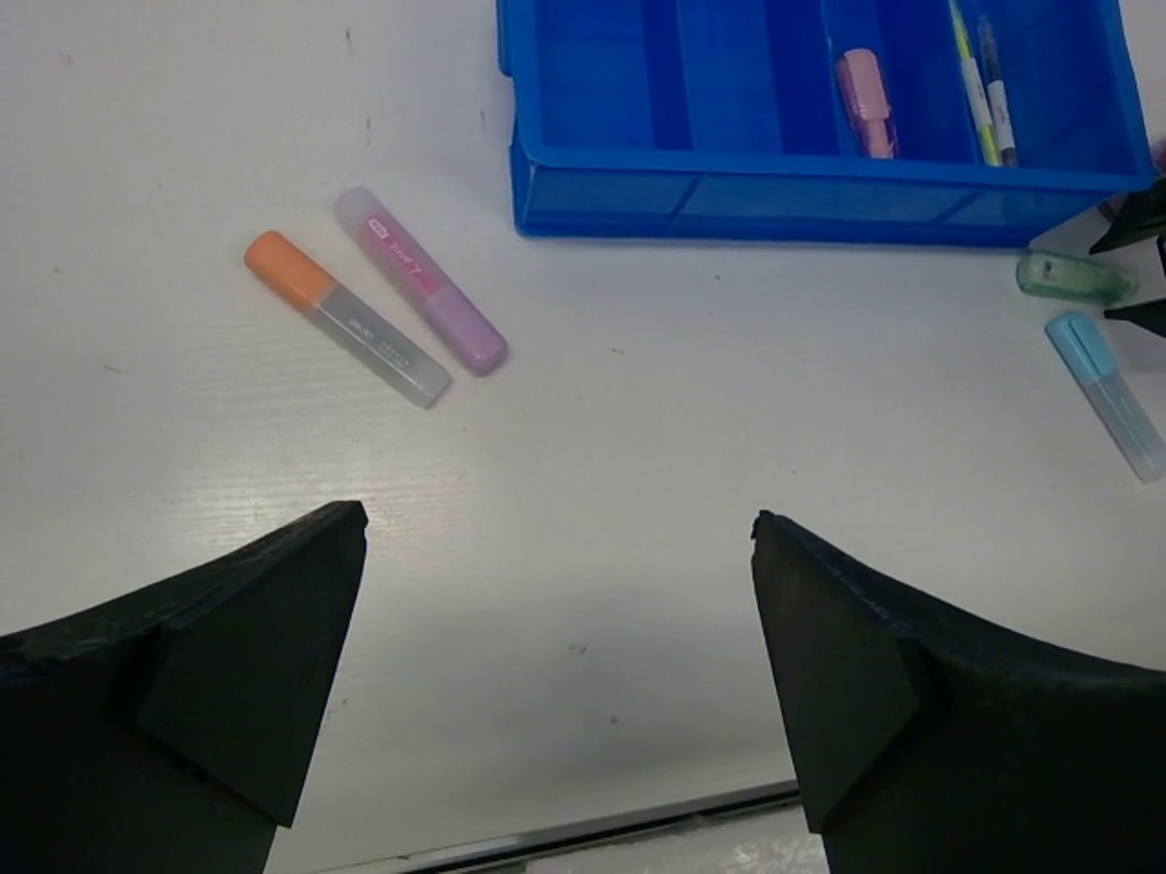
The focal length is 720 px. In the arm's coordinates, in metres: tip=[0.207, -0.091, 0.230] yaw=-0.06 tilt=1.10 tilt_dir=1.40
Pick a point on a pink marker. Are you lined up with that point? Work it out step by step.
Pink marker: pixel (476, 341)
Spot straight below the gripper: (480, 563)
Error right in the picture ≈ -0.008 m
Error up in the picture ≈ 0.112 m
Picture right, in the arm's axes = (cos(yaw), sin(yaw)) = (cos(-0.06), sin(-0.06)) = (0.998, -0.060)
Picture up, in the arm's axes = (-sin(yaw), cos(yaw)) = (0.060, 0.998)
Move = error right * picture right + error up * picture up = -0.008 * (0.998, -0.060) + 0.112 * (0.060, 0.998) = (-0.001, 0.112) m
Target = tip + move = (0.207, -0.091) + (-0.001, 0.112) = (0.206, 0.021) m
Distance to move = sqrt((-0.001)^2 + 0.112^2) = 0.112 m
Lined up (within 0.02 m)? 0.112 >= 0.02, so no
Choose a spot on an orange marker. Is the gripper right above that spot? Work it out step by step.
Orange marker: pixel (274, 259)
Spot straight below the gripper: (480, 563)
Error right in the picture ≈ -0.109 m
Error up in the picture ≈ 0.146 m
Picture right, in the arm's axes = (cos(yaw), sin(yaw)) = (cos(-0.06), sin(-0.06)) = (0.998, -0.060)
Picture up, in the arm's axes = (-sin(yaw), cos(yaw)) = (0.060, 0.998)
Move = error right * picture right + error up * picture up = -0.109 * (0.998, -0.060) + 0.146 * (0.060, 0.998) = (-0.100, 0.152) m
Target = tip + move = (0.207, -0.091) + (-0.100, 0.152) = (0.107, 0.061) m
Distance to move = sqrt((-0.100)^2 + 0.152^2) = 0.182 m
Lined up (within 0.02 m)? 0.182 >= 0.02, so no
